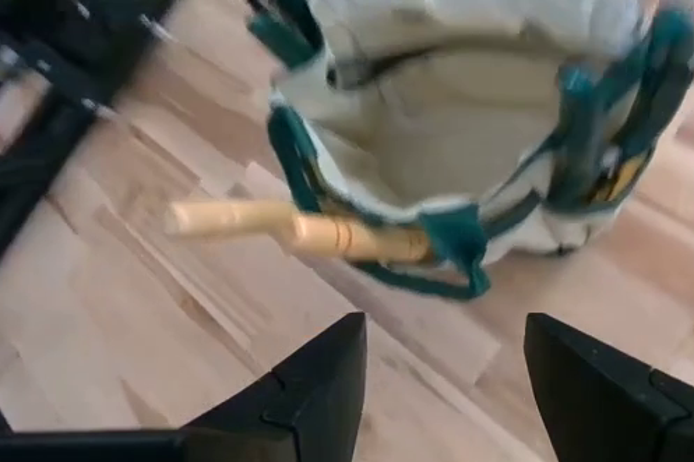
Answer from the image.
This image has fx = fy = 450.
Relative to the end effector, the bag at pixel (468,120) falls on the right.
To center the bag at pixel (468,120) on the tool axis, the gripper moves 0.034 meters right and 0.027 meters up.
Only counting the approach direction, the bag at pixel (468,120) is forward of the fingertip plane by 0.272 meters.
